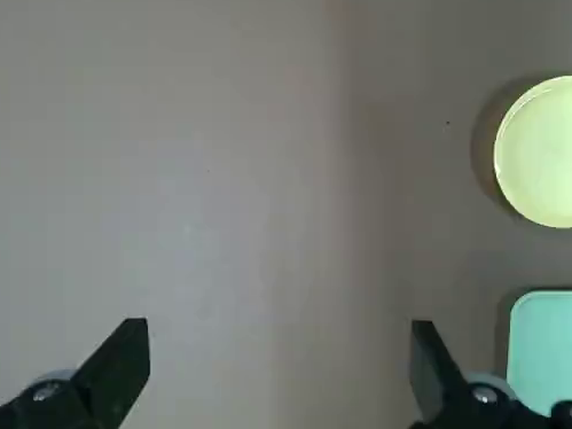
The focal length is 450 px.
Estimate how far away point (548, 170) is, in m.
0.56
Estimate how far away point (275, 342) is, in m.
0.57
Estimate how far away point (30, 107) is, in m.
0.54
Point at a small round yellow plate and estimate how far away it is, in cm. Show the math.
Location: (570, 137)
Endpoints: (568, 76), (568, 227)
Size in pixels = 227 - 76 = 151 px
Real size ≈ 18.7 cm
Depth = focal length * real size / size in pixels = 450 * 18.7 / 151 = 55.7 cm
